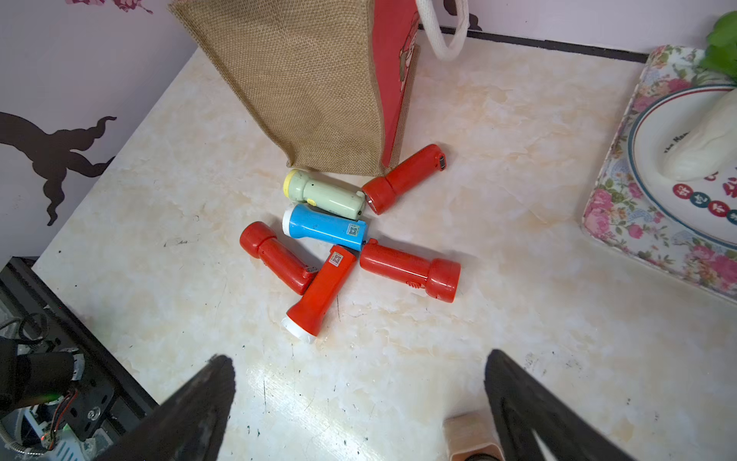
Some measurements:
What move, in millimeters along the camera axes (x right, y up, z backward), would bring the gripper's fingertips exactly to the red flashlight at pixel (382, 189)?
31, 91, -253

